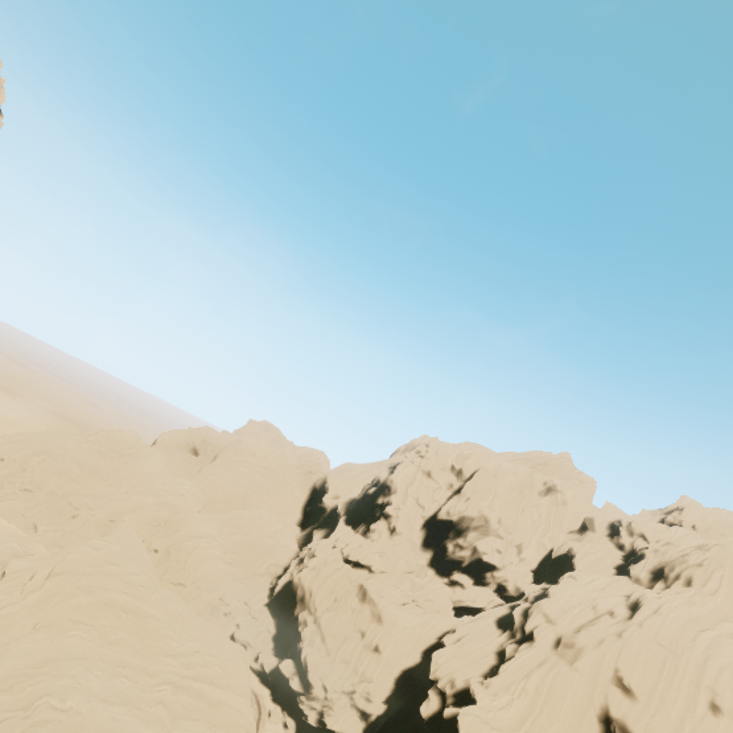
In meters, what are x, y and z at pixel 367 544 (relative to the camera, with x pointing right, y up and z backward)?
(0.20, -24.48, -59.46)

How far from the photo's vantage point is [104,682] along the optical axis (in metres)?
31.5

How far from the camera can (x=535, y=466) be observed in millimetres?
72932

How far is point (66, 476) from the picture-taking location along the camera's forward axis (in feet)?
214

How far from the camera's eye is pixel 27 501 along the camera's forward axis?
6215 cm

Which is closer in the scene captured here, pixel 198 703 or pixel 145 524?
pixel 198 703

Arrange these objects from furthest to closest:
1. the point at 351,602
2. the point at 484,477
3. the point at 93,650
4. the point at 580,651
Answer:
the point at 484,477 → the point at 351,602 → the point at 580,651 → the point at 93,650

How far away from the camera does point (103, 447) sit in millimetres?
72590

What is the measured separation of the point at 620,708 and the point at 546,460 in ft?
143

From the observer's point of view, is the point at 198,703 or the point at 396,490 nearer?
the point at 198,703

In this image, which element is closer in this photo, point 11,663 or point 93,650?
point 11,663

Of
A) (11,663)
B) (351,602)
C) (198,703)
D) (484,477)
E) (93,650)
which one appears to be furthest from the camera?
(484,477)

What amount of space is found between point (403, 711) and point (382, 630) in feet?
24.4

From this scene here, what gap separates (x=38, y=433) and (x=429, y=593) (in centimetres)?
6478

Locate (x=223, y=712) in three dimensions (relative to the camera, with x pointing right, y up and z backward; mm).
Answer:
(-11894, -28827, -36762)

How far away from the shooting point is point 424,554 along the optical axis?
61.1 metres

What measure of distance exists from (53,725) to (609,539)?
62.4 metres

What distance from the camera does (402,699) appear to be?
156ft

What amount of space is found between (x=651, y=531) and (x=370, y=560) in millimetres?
37080

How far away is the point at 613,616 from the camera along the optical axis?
135 ft

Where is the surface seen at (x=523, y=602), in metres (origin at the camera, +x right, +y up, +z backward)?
(19.30, -28.93, -53.29)

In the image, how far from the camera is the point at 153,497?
223 ft

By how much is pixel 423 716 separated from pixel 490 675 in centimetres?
716
